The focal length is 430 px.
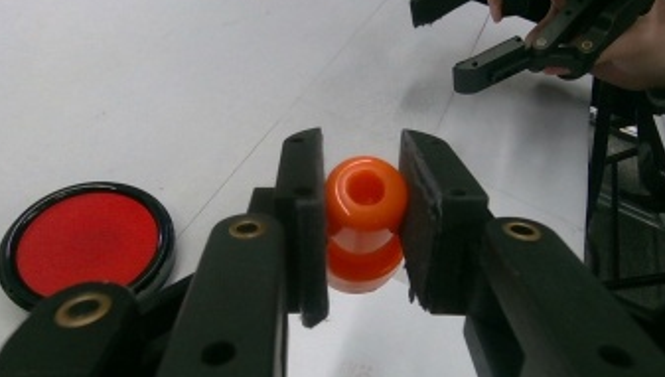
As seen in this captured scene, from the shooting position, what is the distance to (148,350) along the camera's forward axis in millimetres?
65

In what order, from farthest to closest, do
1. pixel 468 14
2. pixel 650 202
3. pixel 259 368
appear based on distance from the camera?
pixel 650 202, pixel 468 14, pixel 259 368

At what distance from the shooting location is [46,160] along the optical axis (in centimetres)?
22.1

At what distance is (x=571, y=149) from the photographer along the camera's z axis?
31.1 centimetres

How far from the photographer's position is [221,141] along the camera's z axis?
25.2 centimetres

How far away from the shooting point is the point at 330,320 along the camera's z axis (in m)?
0.193

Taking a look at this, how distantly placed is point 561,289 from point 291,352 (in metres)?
0.140

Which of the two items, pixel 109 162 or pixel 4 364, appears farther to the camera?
pixel 109 162

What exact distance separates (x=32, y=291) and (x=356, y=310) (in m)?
0.134

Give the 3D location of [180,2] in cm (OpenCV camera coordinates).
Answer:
(-11.8, -14.4, 33.8)

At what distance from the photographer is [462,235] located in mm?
84

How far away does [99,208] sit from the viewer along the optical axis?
195 millimetres

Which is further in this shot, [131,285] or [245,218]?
[131,285]

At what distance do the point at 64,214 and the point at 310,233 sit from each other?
15.7cm

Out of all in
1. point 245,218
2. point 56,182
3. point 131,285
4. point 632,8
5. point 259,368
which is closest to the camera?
point 259,368

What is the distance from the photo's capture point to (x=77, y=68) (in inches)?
10.60

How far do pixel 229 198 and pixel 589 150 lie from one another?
26.0 centimetres

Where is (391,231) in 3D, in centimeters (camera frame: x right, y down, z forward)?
(1.4, 1.1, 10.4)

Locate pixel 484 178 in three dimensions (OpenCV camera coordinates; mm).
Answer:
(97, -6, 274)

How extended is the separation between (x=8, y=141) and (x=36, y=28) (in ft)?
0.346

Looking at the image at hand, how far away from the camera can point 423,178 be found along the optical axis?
3.72 inches

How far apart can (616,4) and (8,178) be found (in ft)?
1.064

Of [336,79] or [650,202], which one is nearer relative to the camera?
[336,79]
